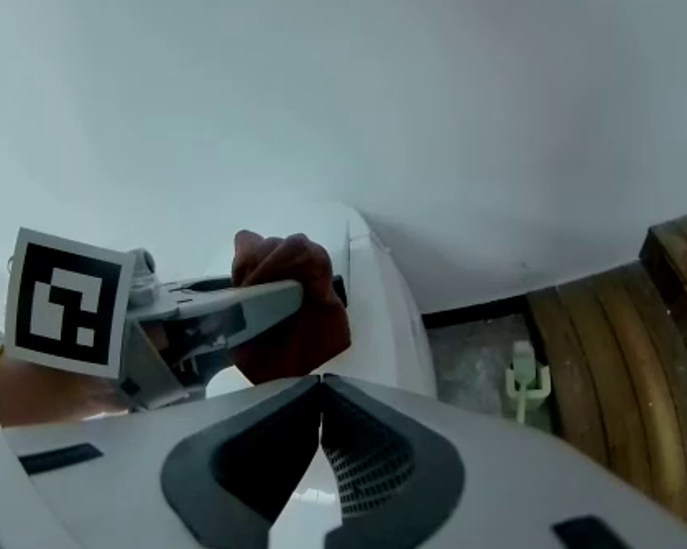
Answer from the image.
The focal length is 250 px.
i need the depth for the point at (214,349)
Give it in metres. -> 0.146 metres
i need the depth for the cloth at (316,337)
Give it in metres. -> 0.206 metres
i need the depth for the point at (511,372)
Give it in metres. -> 0.467 metres
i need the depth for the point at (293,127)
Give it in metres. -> 0.328 metres
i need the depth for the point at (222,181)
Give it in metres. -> 0.409 metres
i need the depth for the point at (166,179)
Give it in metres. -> 0.414 metres
